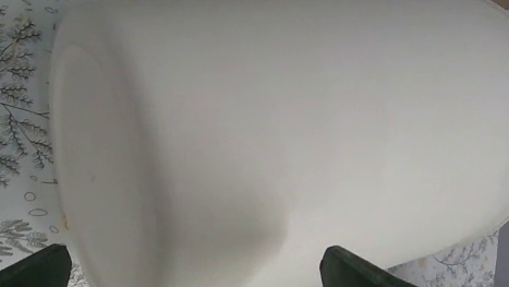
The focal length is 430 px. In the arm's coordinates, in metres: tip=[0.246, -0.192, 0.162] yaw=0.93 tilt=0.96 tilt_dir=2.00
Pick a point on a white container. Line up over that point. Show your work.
White container: pixel (237, 135)
Where the gripper would land: (189, 253)
Offset right in the image ~ 0.017 m
Offset up in the image ~ 0.043 m
Image right, in the arm's axes = (cos(yaw), sin(yaw)) = (cos(0.93), sin(0.93)) = (0.598, 0.802)
Image up, in the arm's axes = (-sin(yaw), cos(yaw)) = (-0.802, 0.598)
Move = offset right * image right + offset up * image up = 0.017 * (0.598, 0.802) + 0.043 * (-0.802, 0.598) = (-0.024, 0.039) m
Target = tip + move = (0.246, -0.192) + (-0.024, 0.039) = (0.222, -0.153) m
Length of the move = sqrt((-0.024)**2 + 0.039**2) = 0.046 m
Lined up to begin with (within 0.02 m)? 0.046 >= 0.02, so no
